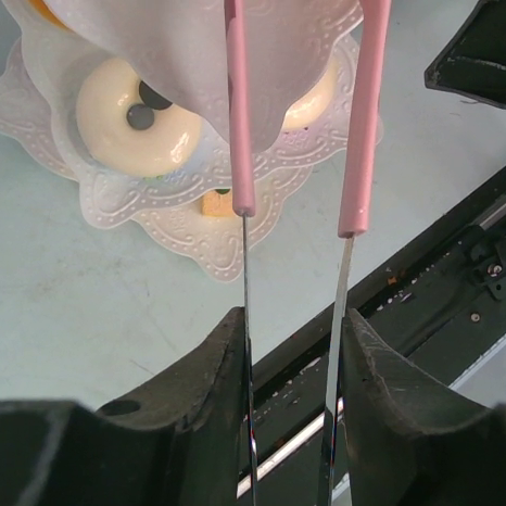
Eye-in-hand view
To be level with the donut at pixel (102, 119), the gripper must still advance 0.144 m.
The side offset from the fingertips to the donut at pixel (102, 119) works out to 0.109 m to the left.
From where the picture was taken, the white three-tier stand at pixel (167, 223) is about 0.403 m away.
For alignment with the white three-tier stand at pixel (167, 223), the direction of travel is left.
